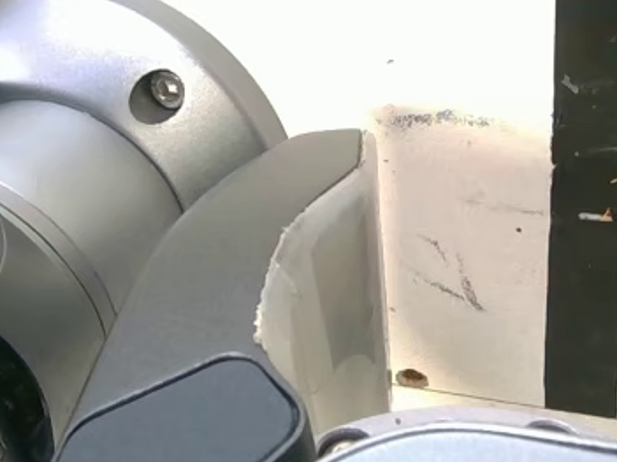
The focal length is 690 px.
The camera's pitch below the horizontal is 48 deg.
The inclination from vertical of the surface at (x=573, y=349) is 90 deg.
